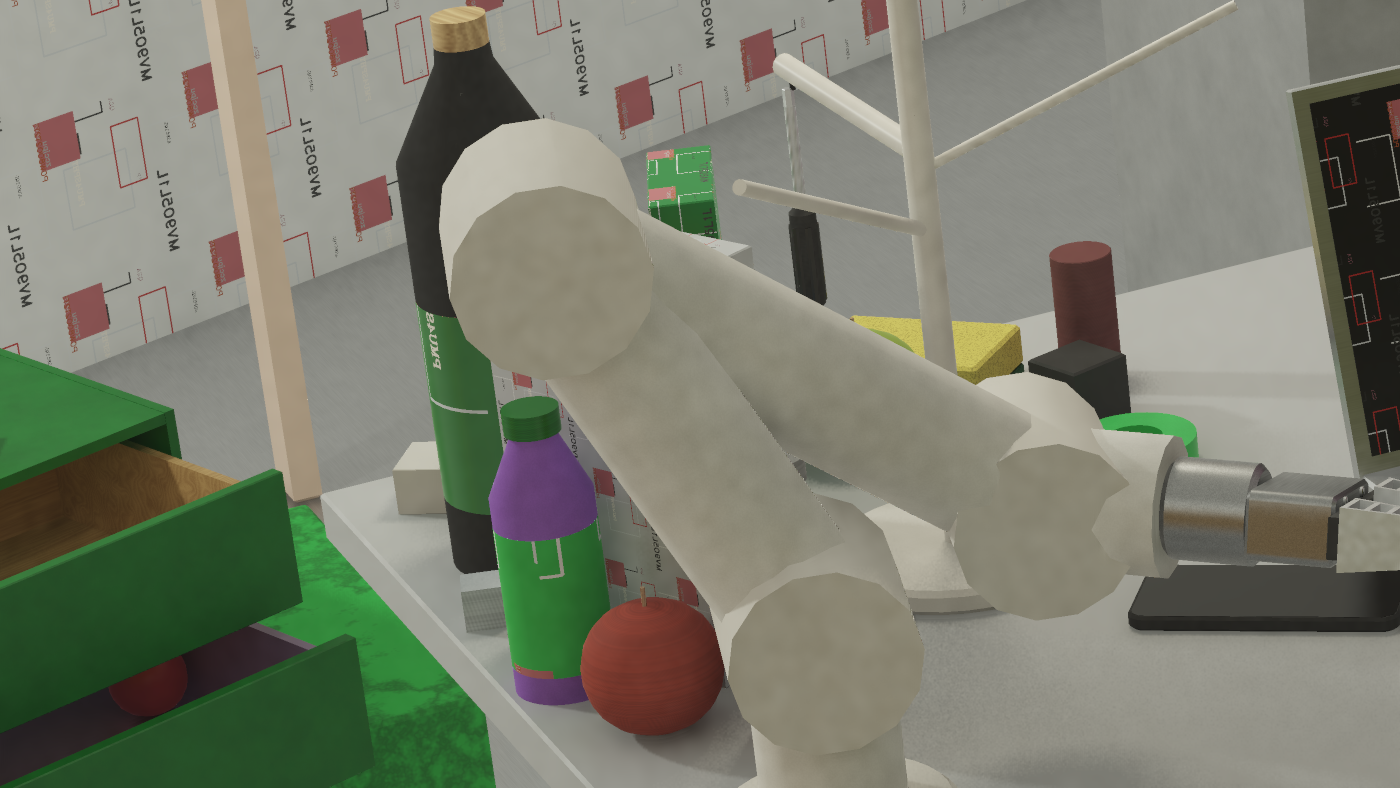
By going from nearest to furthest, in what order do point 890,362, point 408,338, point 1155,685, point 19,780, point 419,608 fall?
1. point 890,362
2. point 1155,685
3. point 419,608
4. point 19,780
5. point 408,338

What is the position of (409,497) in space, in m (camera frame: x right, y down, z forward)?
(-0.164, 0.059, 2.938)

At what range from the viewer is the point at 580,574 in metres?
2.66

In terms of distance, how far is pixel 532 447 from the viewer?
264.0 centimetres

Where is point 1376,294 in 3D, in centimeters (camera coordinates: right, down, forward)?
(36.4, -5.4, 279.7)

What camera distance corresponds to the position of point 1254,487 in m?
2.47

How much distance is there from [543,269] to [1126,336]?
0.84m

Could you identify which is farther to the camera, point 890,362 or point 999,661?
point 999,661

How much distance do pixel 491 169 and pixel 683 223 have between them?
0.57m

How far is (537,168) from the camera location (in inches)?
90.65

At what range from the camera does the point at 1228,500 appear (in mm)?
2466

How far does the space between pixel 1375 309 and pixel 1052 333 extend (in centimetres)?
33.0

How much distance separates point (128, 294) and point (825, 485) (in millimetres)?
3053

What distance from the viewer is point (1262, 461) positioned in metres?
2.87

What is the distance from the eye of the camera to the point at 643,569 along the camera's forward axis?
8.803 ft

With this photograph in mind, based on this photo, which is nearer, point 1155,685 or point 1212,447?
point 1155,685

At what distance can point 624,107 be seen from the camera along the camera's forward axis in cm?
630.7
